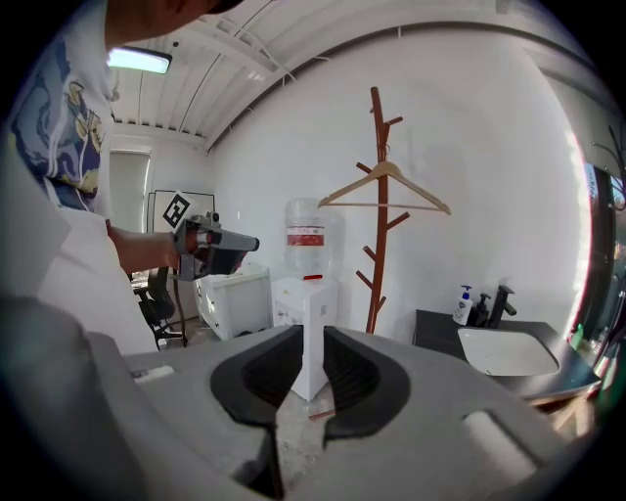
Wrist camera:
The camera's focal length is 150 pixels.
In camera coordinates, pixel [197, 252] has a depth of 235 millimetres.
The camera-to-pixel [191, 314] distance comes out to 1670 millimetres.
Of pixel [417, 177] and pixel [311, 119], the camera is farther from pixel [311, 119].
